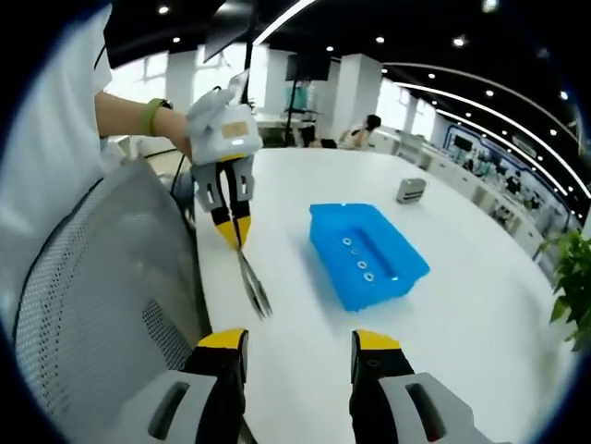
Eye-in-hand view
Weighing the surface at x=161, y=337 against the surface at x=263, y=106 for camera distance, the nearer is the surface at x=161, y=337.
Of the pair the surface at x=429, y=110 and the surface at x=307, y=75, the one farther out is the surface at x=429, y=110.
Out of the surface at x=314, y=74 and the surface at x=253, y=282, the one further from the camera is the surface at x=314, y=74.
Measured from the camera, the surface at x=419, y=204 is 0.50 meters away.
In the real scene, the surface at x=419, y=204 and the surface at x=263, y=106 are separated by 4.39 meters, point to point.
